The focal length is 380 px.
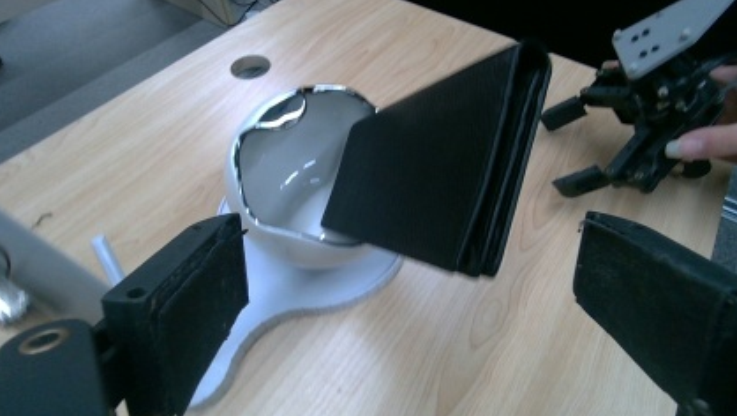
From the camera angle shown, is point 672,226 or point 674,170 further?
point 674,170

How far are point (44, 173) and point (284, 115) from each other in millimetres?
295

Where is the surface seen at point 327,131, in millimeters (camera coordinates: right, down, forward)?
(-34, -63, 316)

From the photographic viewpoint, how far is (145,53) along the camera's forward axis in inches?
56.98

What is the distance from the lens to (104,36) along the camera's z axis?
150.8 centimetres

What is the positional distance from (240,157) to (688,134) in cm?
33.1

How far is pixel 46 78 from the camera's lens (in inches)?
53.58

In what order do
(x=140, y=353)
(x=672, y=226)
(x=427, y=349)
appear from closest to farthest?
(x=140, y=353)
(x=427, y=349)
(x=672, y=226)

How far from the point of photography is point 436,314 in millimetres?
294

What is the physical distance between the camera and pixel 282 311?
28.2 cm

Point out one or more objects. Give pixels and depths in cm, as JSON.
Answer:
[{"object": "bowl", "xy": [290, 173], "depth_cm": 32.3}]

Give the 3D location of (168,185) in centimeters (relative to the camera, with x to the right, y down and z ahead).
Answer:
(-19.2, -2.1, 36.6)

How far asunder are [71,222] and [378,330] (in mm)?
291

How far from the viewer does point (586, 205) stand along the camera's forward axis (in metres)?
0.353

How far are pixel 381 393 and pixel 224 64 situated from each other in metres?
0.418

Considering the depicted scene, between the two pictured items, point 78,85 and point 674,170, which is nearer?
point 674,170

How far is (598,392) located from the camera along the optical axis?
26.2 centimetres

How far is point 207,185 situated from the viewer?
366 millimetres
